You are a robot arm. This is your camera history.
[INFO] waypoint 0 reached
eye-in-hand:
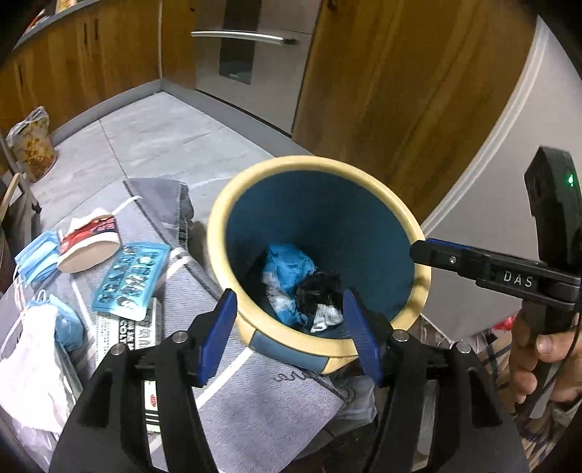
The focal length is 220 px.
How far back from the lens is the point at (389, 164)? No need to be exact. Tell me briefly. Around 18in.
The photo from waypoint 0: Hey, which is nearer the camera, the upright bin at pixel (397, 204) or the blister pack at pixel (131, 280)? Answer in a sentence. The blister pack sits closer.
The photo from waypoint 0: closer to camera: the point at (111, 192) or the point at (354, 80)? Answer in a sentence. The point at (111, 192) is nearer the lens.
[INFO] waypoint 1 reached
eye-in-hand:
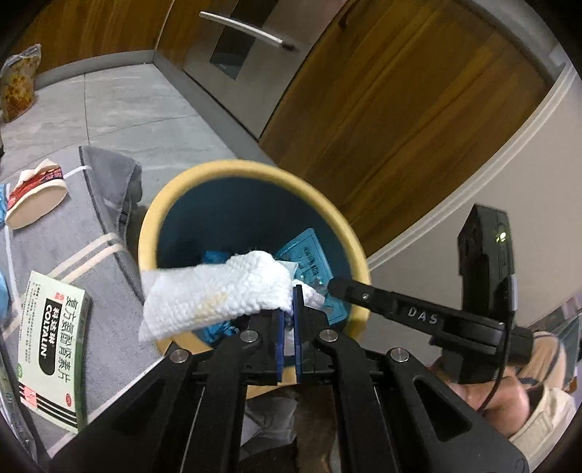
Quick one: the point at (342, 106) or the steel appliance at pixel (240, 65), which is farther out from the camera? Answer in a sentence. The steel appliance at pixel (240, 65) lies farther out.
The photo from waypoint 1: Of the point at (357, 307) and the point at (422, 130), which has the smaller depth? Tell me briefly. the point at (357, 307)
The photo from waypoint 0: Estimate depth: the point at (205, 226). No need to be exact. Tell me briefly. About 21in.
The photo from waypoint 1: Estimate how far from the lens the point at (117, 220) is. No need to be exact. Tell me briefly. 11in or so.
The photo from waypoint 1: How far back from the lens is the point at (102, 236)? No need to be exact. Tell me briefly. 6in or so.
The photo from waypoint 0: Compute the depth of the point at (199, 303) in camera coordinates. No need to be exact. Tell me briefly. Close to 8in.
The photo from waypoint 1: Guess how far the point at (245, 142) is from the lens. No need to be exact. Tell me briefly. Close to 25in.
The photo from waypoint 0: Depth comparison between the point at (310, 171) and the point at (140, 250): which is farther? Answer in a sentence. My answer is the point at (310, 171).
